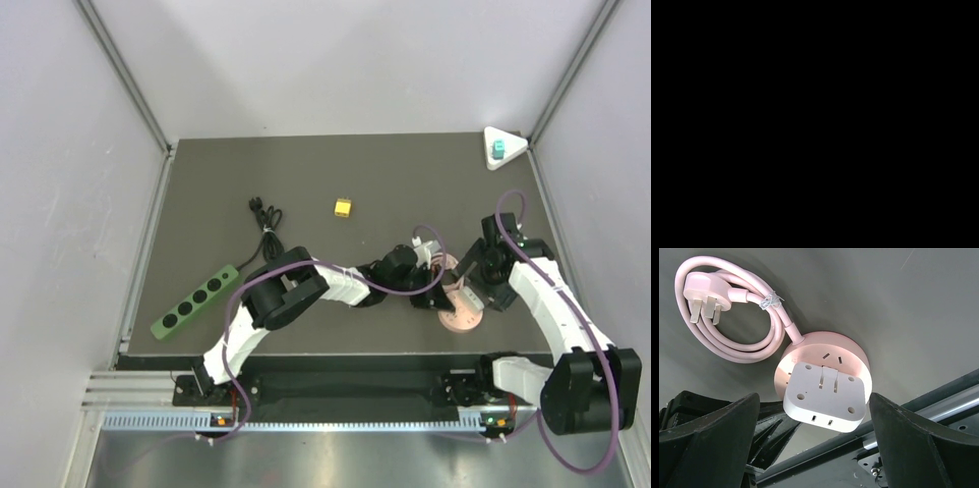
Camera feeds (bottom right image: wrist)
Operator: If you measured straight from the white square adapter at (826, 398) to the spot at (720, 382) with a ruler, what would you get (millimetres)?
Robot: 165 millimetres.
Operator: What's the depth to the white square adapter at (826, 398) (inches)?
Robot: 5.9 inches.
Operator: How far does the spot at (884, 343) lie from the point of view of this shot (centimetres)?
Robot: 20.1 centimetres.
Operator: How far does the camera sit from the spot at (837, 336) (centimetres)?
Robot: 19.0 centimetres.
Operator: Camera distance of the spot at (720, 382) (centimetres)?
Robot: 25.0 centimetres.
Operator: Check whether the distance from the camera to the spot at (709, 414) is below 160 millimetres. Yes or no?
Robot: Yes.
